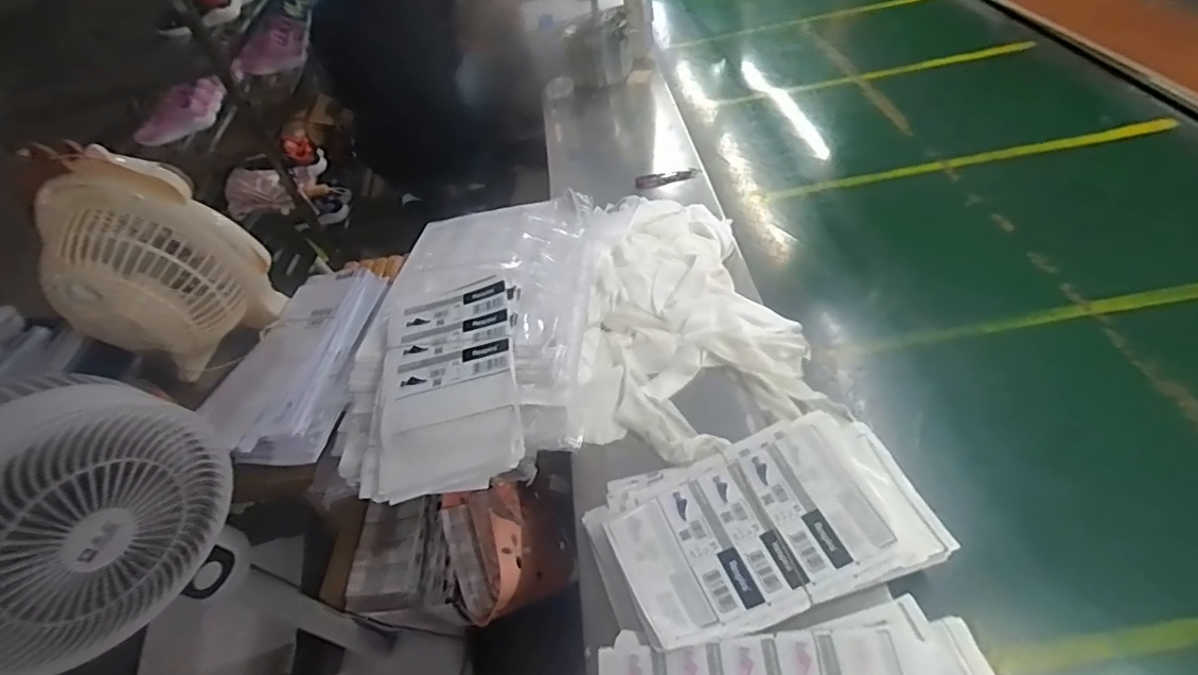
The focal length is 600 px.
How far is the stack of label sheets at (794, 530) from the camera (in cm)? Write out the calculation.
Opposite edges: (606, 591), (913, 484)
Physical size ≈ 30.1 cm
Apparent size = √((913 − 606)² + (591 − 484)²) = 325 px
Distance = focal length × physical size / apparent size = 600 × 30.1 / 325 = 55.6 cm
